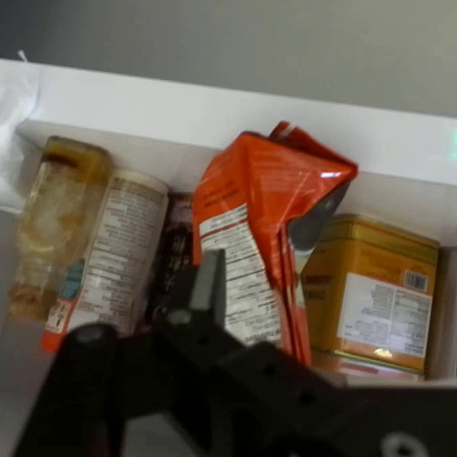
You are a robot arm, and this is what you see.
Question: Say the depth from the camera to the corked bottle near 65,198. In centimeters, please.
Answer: The depth is 32.9 centimeters.

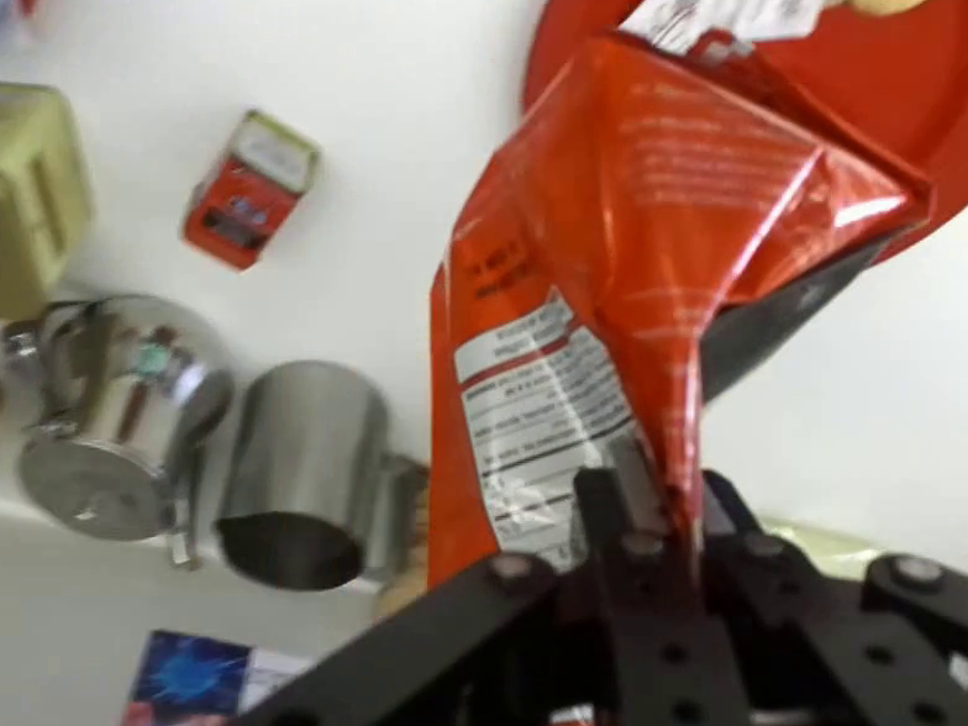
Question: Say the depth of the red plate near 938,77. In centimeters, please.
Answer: The depth is 45.8 centimeters.

